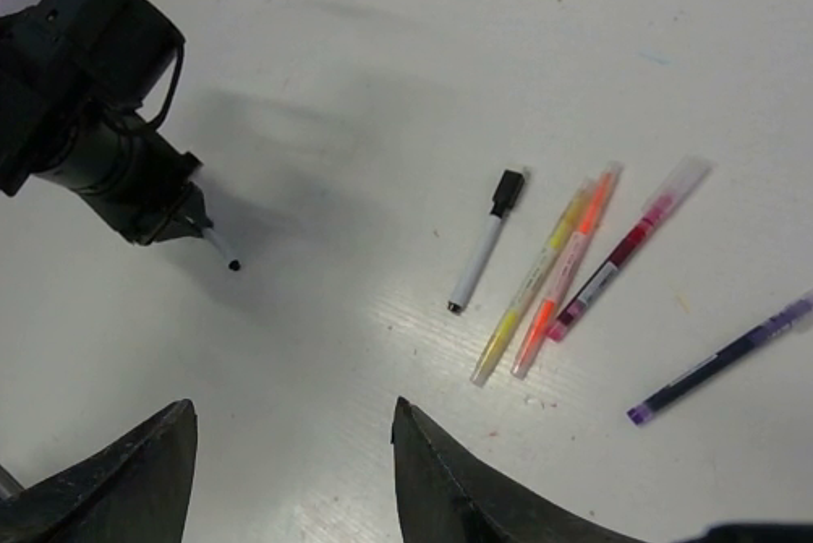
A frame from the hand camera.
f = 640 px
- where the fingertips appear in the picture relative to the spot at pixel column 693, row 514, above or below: Above
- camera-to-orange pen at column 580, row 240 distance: 40.8 centimeters
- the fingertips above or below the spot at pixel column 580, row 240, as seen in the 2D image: Below
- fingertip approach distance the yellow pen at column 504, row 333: 19.0 centimeters
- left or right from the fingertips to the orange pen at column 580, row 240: Right
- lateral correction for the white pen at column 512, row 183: Right
